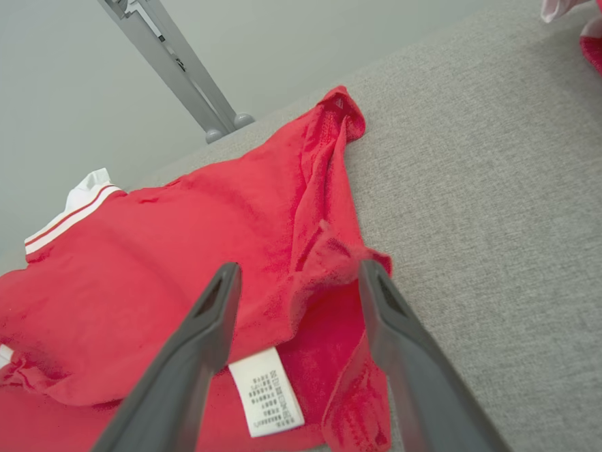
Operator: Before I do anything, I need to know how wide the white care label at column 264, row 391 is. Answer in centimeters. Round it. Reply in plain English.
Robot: I'd estimate 2 cm.
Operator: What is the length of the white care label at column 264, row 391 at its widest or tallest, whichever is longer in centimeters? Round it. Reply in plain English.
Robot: 3 cm or so.
